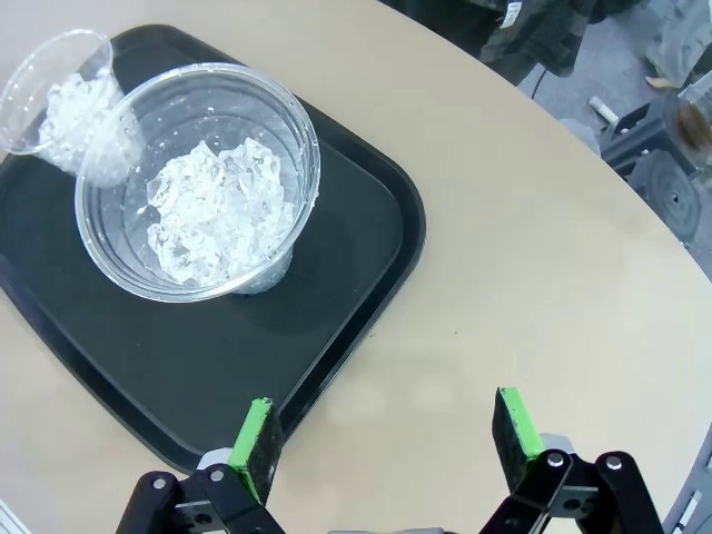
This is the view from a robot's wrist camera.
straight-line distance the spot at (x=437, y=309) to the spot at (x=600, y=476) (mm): 212
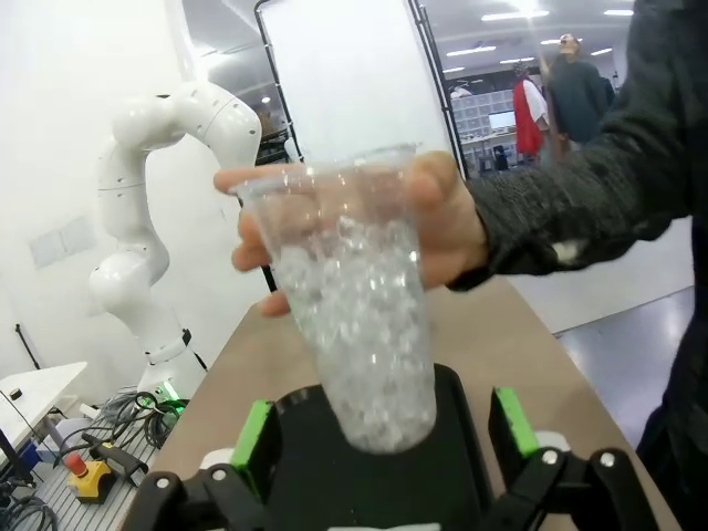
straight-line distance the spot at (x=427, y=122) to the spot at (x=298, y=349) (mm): 1866
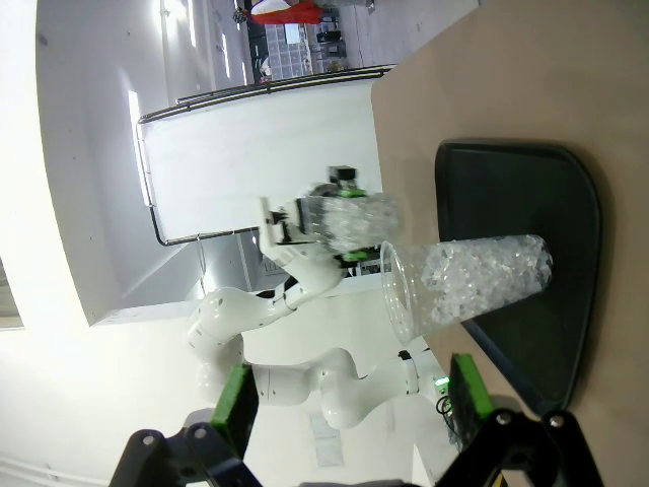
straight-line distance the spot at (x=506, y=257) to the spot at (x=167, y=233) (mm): 2561
